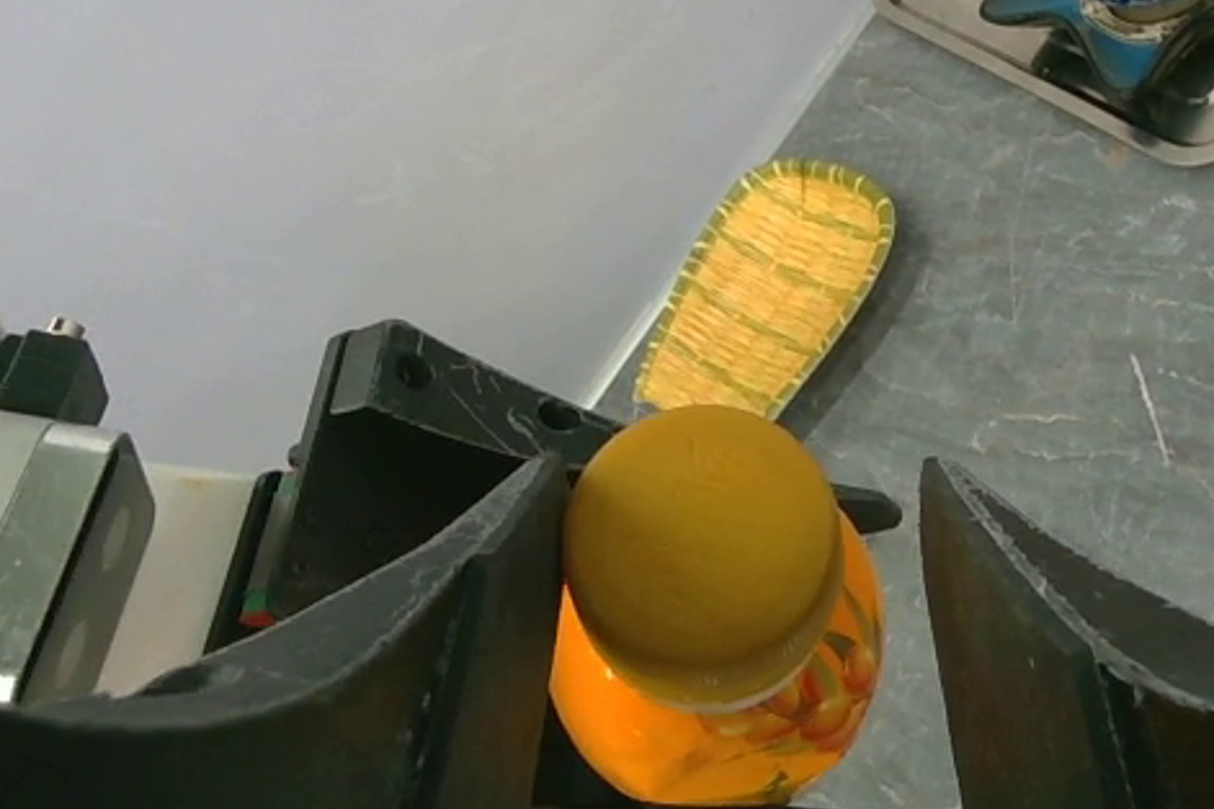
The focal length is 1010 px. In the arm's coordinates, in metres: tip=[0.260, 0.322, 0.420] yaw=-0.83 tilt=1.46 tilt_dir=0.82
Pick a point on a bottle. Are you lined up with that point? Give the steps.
Bottle: pixel (720, 627)
Spot straight below the gripper: (744, 480)
Offset right in the image: about 0.002 m
Offset up in the image: about -0.024 m
Image right, in the arm's axes = (cos(yaw), sin(yaw)) = (cos(-0.83), sin(-0.83)) = (0.675, -0.738)
Image up, in the arm's axes = (-sin(yaw), cos(yaw)) = (0.738, 0.675)
Move = offset right * image right + offset up * image up = 0.002 * (0.675, -0.738) + (-0.024) * (0.738, 0.675) = (-0.016, -0.018) m
New position = tip + move = (0.260, 0.322) + (-0.016, -0.018) = (0.244, 0.304) m
Length of the move = sqrt((-0.016)^2 + (-0.018)^2) = 0.024 m
Lined up (within 0.02 m)? 0.024 >= 0.02, so no
